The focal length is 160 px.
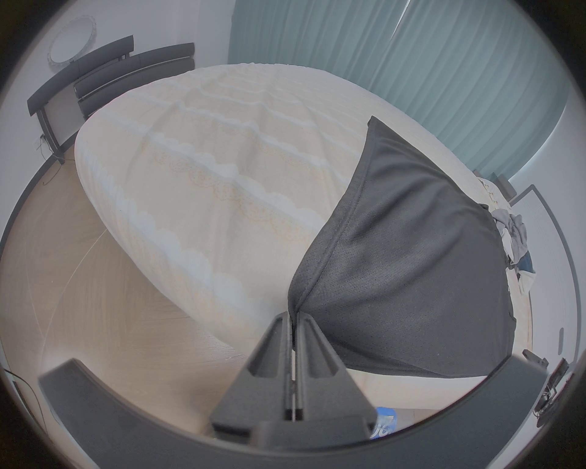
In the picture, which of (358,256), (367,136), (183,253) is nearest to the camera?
(183,253)

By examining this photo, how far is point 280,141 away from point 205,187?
0.346 feet

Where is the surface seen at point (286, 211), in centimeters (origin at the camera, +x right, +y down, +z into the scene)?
(-0.4, -1.9, 12.5)

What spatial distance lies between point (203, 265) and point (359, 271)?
10.9cm

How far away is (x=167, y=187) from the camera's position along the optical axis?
108 millimetres

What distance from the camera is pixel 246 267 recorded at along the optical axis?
3.88 inches

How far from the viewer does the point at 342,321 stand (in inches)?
3.83

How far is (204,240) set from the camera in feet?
0.326

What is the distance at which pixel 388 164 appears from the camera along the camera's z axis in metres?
0.193

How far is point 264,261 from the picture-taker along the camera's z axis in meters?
0.103

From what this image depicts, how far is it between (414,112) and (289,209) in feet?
5.717

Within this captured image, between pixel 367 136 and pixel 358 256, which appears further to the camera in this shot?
pixel 367 136

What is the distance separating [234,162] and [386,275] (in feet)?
0.535

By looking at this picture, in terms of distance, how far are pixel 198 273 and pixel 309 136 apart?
0.203 meters

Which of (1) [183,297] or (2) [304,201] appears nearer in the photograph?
(1) [183,297]

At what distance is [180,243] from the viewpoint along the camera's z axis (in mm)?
96

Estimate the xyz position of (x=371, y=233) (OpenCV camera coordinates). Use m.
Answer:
(0.069, -0.001, 0.130)

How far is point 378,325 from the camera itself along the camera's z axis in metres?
0.099

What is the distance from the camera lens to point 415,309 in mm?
109

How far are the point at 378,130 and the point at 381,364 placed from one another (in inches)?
14.49

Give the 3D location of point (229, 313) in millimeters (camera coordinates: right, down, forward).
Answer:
(-39, 50, 89)

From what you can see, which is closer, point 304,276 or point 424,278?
point 304,276

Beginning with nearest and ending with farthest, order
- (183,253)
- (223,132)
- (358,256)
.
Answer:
1. (183,253)
2. (358,256)
3. (223,132)
